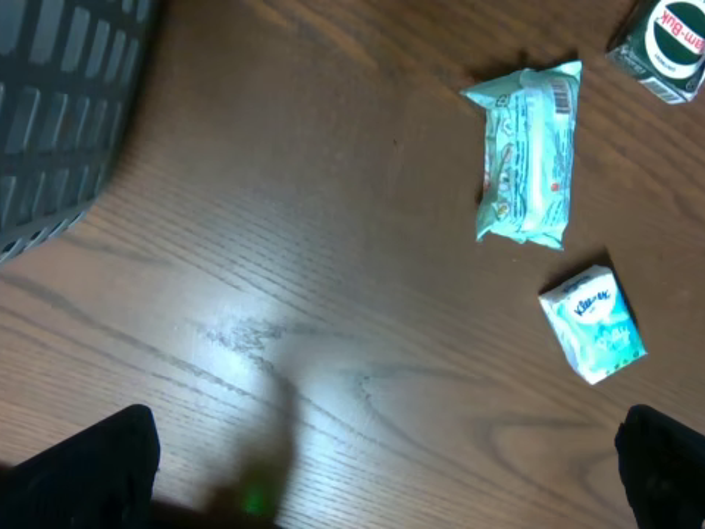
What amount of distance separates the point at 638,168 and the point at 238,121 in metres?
0.289

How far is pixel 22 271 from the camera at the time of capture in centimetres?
35.0

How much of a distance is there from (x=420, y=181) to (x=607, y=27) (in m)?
0.166

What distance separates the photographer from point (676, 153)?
33.5cm

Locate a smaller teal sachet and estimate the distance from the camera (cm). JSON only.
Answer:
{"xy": [594, 324], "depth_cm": 32.9}

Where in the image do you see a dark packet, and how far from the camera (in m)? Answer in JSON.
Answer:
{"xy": [674, 43], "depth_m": 0.294}

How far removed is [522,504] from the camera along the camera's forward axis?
1.308 ft

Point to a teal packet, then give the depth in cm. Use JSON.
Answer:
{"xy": [528, 155], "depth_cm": 30.1}

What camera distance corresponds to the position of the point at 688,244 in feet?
1.148

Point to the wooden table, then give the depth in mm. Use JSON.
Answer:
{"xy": [278, 221], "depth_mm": 343}

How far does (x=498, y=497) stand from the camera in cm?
39.6

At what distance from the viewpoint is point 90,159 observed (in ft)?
0.883

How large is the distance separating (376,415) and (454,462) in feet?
0.260

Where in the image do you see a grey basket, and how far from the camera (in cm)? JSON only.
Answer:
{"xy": [12, 119], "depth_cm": 18.3}

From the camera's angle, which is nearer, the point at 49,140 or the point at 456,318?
the point at 49,140

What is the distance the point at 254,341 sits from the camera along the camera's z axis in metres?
0.363

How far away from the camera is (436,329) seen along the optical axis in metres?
0.363

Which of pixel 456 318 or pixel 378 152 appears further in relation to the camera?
pixel 456 318

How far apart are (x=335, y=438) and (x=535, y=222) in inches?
8.91

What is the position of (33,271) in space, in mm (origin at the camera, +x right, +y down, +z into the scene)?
(-225, 5, 350)

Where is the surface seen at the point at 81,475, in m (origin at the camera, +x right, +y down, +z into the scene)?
(-0.043, 0.034, 0.078)

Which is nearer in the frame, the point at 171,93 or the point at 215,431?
the point at 171,93
